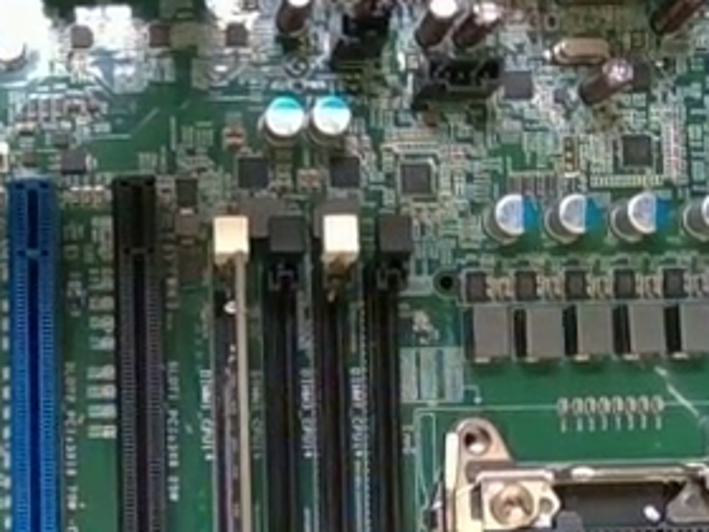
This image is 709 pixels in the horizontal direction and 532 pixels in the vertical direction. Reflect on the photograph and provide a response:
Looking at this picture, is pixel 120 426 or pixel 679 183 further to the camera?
pixel 679 183

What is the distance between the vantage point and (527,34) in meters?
0.22

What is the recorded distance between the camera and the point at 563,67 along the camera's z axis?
224 mm

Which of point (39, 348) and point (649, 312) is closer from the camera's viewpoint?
point (39, 348)

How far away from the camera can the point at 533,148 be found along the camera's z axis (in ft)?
0.72

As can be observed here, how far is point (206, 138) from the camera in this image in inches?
8.19

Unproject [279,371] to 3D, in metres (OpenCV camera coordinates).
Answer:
(-0.015, 0.021, 0.202)

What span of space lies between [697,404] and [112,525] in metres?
0.12

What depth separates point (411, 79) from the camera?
0.22 metres

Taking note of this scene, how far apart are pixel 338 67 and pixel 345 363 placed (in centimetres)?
6.2

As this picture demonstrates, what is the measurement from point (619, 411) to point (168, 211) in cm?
10.1

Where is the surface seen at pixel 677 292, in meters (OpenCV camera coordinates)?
(0.065, 0.006, 0.220)

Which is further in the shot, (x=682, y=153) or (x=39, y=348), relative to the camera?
(x=682, y=153)

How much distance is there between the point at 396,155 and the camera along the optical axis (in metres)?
0.21

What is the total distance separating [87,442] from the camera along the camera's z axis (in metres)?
0.19

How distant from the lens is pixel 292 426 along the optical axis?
0.20m

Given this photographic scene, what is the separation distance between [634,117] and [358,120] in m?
0.06

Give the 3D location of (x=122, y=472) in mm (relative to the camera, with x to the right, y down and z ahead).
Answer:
(-46, 41, 192)

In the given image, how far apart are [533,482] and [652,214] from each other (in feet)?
0.19

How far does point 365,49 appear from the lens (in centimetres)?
21.1

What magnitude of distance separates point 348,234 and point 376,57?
0.05 meters
